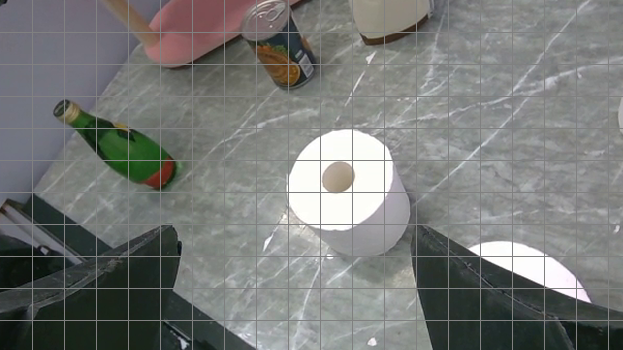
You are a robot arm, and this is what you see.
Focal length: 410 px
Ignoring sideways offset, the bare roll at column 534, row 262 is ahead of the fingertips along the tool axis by 3.0 inches.
